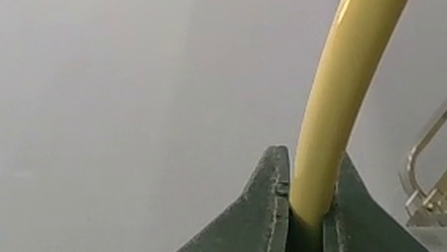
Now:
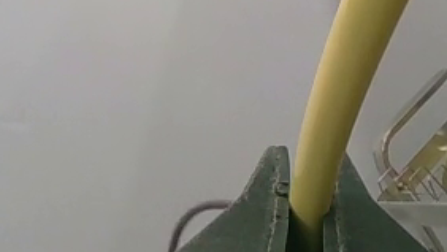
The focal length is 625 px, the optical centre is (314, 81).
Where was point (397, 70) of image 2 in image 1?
[419, 80]
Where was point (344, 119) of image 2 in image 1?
on the gripper
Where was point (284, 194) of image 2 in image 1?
on the gripper
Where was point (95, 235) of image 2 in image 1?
out of view
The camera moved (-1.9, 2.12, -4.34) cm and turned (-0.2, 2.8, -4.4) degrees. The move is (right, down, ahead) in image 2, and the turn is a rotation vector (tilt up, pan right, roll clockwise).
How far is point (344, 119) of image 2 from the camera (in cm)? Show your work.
Match in image 1: it moves with the camera, so can't triangulate
Depth ≈ 8.8 cm
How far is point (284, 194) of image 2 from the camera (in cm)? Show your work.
Match in image 1: it moves with the camera, so can't triangulate
Depth ≈ 10.9 cm
